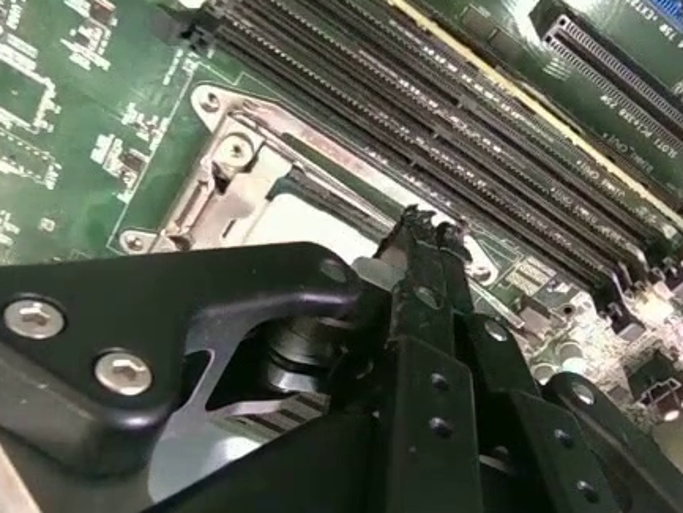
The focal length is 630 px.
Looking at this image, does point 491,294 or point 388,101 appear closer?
point 388,101

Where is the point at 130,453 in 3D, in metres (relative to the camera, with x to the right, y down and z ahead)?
(-0.023, 0.022, 0.069)

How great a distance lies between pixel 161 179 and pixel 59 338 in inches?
4.79

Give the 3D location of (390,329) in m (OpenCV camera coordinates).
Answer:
(0.008, 0.013, 0.107)

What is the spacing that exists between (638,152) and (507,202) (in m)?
0.037

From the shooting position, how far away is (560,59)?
154 millimetres

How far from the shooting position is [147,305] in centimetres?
8.2

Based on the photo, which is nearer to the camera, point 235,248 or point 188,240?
point 235,248

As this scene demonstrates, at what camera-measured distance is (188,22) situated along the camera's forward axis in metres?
0.145

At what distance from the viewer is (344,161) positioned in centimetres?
17.5

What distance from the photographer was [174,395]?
7.2cm

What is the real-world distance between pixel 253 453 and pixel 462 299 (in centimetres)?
6.8

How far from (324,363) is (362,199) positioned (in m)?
0.077

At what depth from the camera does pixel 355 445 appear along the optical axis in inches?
3.15

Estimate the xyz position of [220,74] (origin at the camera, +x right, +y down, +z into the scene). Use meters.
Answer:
(-0.031, -0.047, 0.168)

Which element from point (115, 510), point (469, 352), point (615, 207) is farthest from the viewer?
point (615, 207)

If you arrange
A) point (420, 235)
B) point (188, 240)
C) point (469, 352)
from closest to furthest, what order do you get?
point (469, 352)
point (420, 235)
point (188, 240)

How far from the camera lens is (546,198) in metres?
0.174

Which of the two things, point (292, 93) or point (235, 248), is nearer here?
point (235, 248)

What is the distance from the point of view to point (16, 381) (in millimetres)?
66

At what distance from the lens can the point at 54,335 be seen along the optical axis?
71 millimetres

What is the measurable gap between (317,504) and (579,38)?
121 mm

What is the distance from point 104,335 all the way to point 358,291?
4.8 centimetres
